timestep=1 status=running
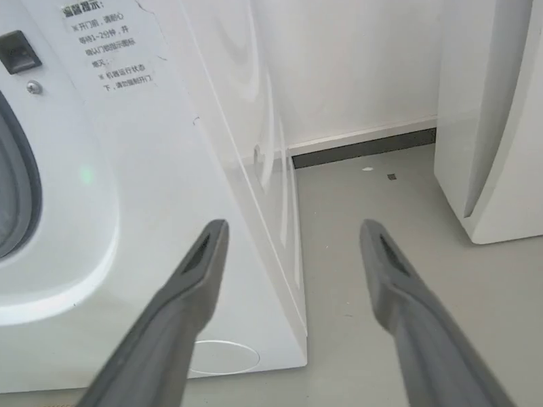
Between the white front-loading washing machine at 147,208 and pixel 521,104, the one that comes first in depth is the white front-loading washing machine at 147,208.
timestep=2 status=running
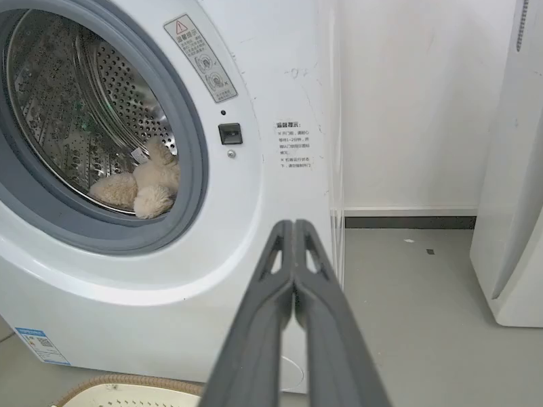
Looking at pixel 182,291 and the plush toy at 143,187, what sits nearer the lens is pixel 182,291.
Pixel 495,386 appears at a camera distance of 0.53 m.
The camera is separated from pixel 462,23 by 0.67 m.
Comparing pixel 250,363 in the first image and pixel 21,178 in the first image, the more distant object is pixel 250,363 in the first image.
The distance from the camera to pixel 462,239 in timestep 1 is 0.58 m.
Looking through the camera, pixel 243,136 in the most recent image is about 0.35 m away.
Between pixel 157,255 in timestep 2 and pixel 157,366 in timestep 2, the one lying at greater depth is pixel 157,366 in timestep 2.
